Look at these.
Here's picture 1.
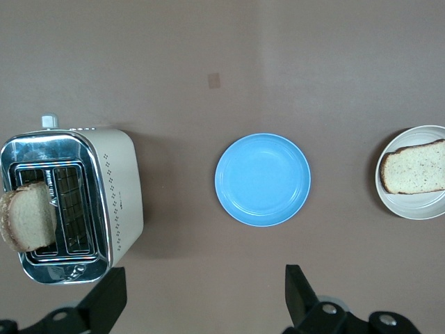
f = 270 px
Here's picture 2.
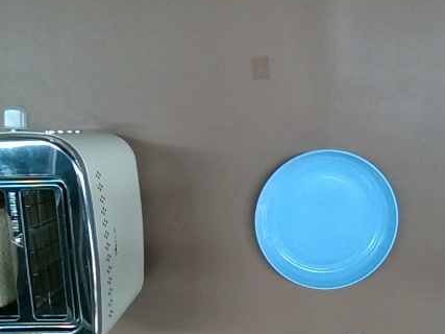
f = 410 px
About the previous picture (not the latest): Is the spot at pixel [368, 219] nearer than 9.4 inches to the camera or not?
No.
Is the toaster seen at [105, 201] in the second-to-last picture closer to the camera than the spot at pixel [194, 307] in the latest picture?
Yes.
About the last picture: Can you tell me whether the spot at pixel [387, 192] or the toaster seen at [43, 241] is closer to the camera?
toaster seen at [43, 241]
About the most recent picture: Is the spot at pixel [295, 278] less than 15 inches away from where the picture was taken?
No.
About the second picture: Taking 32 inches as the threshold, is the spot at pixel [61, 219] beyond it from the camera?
No.
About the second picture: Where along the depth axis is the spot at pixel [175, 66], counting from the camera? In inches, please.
22.5
